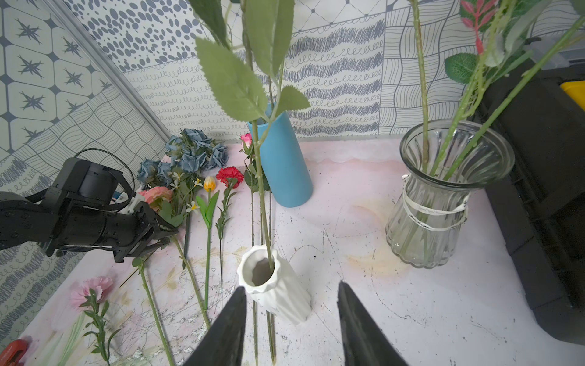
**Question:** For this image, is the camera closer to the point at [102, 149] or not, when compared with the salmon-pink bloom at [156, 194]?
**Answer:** no

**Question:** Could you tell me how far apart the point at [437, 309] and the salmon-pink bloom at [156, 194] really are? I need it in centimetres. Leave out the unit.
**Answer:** 65.7

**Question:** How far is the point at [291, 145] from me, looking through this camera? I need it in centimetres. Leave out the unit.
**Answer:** 38.7

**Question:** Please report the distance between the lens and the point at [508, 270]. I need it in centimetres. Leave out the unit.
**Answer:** 31.4

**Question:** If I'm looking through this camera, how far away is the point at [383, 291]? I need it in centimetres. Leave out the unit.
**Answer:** 34.0

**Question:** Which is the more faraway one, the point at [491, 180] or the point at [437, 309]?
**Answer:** point at [437, 309]

